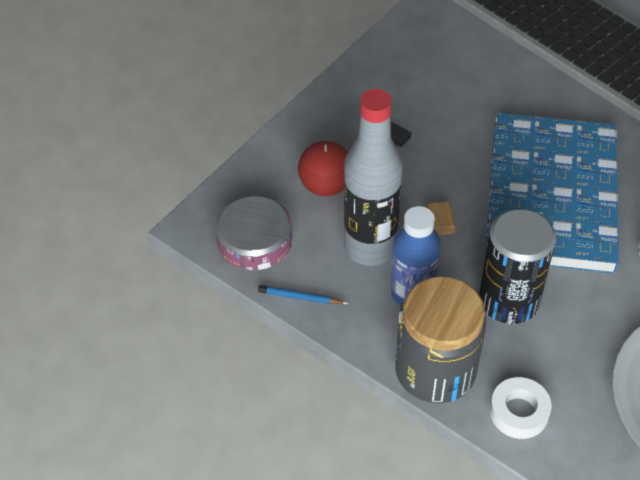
Kindly provide the distance between the jar at x=440, y=339 and the book at x=560, y=184. Answer in feet.
=> 1.1
Which sits in front relative to the camera, point x=409, y=422 or the pen at x=298, y=295?
=> pen at x=298, y=295
Along the viewing direction, how far away is the book at x=560, y=184? Answer in feet.
=> 4.2
i need the depth for the jar at x=440, y=339
Answer in feet.
=> 3.4
Which lies at the greater depth: the bottle at x=414, y=252 or point x=533, y=127?
=> point x=533, y=127
Using depth, how far is the bottle at x=414, y=252 from point x=514, y=252? Answer in feet.
=> 0.3
How far is it from point x=409, y=422 over to the pen at x=298, y=295? Answer in feet.
=> 2.5
